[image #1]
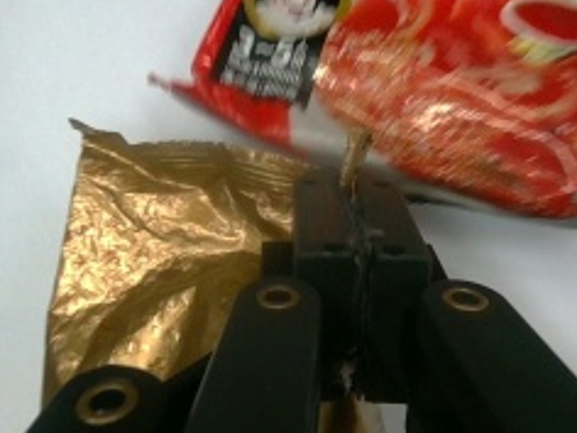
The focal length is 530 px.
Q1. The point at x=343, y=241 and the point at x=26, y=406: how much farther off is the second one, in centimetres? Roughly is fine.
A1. approx. 8 cm

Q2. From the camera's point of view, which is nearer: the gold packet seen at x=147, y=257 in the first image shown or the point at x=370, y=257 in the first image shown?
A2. the point at x=370, y=257 in the first image shown

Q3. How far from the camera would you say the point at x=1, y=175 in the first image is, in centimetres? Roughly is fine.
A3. approx. 18 cm

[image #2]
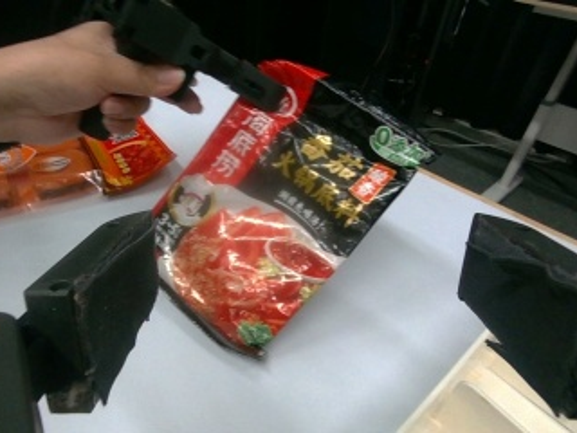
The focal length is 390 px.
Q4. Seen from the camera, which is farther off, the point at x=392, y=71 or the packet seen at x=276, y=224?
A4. the point at x=392, y=71

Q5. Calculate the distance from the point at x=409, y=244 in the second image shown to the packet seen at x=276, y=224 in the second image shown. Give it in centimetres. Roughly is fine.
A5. approx. 17 cm

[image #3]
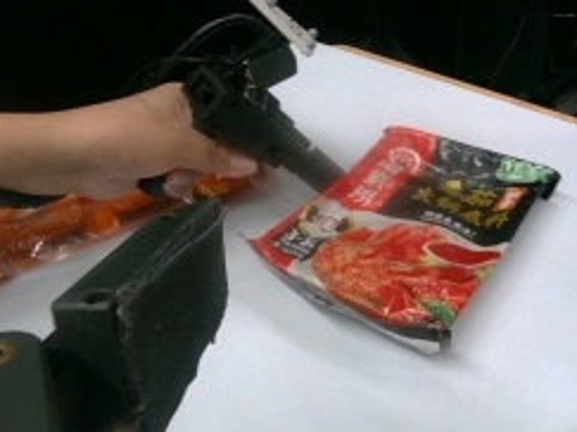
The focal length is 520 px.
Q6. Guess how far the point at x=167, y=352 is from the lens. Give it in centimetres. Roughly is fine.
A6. approx. 8 cm

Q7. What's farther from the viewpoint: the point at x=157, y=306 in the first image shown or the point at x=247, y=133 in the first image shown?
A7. the point at x=247, y=133 in the first image shown

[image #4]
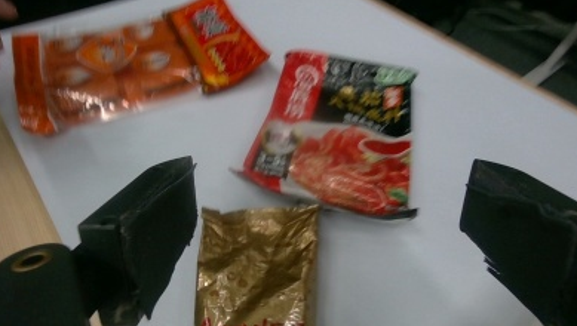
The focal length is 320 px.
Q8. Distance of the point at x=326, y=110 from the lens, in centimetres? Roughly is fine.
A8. approx. 32 cm

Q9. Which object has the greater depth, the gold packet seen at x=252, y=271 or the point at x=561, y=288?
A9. the gold packet seen at x=252, y=271

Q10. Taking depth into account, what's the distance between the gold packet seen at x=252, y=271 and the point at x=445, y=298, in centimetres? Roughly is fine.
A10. approx. 15 cm

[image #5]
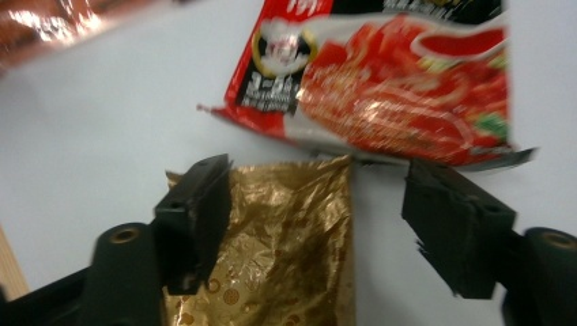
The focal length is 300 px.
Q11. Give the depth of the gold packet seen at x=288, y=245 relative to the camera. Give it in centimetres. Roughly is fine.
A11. approx. 13 cm

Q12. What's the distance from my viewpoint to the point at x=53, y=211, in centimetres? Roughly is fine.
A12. approx. 17 cm

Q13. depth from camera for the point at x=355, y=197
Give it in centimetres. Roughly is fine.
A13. approx. 16 cm

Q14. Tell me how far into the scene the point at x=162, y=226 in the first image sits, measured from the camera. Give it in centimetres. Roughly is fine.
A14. approx. 12 cm

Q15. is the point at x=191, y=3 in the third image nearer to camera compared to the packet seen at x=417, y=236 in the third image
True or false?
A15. false

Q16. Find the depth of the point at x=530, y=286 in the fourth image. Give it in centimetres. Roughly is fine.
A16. approx. 7 cm

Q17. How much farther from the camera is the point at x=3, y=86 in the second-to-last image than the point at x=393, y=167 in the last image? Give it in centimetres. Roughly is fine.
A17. 20 cm

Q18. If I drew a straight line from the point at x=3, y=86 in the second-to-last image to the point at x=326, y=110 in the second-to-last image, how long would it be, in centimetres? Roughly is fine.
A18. approx. 35 cm

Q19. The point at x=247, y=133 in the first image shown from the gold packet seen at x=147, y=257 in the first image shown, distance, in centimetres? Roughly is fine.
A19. approx. 5 cm

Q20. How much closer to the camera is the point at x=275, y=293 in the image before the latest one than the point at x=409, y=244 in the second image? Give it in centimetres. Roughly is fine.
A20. 18 cm

